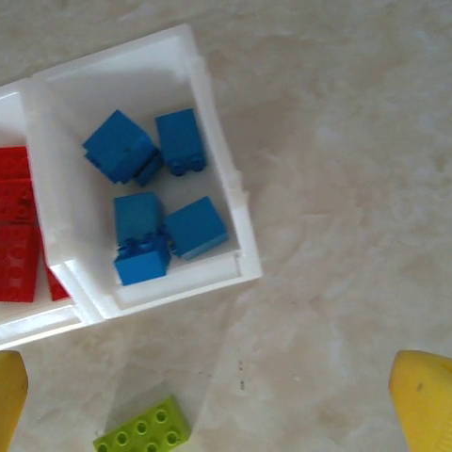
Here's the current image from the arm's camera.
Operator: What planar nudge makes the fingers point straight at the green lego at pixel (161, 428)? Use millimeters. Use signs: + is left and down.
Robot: [32, 167]
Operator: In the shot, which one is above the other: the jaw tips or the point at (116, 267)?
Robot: the point at (116, 267)
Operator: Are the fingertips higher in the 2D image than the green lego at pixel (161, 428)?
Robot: yes
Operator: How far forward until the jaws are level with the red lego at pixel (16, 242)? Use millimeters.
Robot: 201
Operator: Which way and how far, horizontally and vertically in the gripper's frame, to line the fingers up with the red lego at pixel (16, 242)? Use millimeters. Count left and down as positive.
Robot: [156, 69]
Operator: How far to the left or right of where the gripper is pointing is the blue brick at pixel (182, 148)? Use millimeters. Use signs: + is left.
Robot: 18
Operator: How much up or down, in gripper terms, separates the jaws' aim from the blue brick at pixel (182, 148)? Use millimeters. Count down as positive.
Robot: -4
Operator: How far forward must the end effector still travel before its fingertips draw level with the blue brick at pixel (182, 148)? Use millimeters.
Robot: 218
